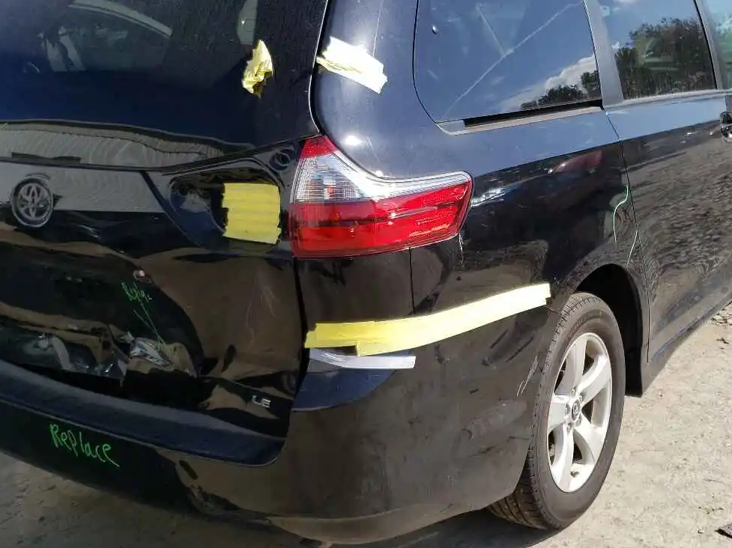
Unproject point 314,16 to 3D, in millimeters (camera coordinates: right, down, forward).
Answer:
(-124, -631, 2325)

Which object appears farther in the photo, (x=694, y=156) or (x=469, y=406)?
(x=694, y=156)

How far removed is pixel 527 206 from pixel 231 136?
846mm

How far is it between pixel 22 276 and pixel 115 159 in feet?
1.69

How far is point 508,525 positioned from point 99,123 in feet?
6.12

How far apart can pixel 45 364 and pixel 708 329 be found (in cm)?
363

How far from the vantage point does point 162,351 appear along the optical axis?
2.45 meters

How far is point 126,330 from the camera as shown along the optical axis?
2.51 meters

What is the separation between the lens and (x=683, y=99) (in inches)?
146

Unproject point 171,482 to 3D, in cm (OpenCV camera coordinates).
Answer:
(-49, 53, 241)

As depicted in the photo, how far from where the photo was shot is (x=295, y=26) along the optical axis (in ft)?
7.64

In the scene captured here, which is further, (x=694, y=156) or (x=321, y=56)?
(x=694, y=156)

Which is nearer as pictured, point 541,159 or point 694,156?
point 541,159

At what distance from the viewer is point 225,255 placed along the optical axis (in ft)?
7.42

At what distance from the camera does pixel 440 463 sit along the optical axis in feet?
7.89

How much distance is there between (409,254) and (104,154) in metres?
0.82

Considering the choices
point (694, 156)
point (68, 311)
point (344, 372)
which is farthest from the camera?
point (694, 156)

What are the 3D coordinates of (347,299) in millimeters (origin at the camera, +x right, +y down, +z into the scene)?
(-42, 58, 2180)

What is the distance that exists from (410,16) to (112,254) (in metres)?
0.98

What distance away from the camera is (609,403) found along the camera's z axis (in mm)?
3229

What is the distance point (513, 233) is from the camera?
2528mm

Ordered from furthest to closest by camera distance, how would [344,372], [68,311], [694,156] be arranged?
[694,156]
[68,311]
[344,372]

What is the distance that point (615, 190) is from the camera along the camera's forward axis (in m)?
3.02
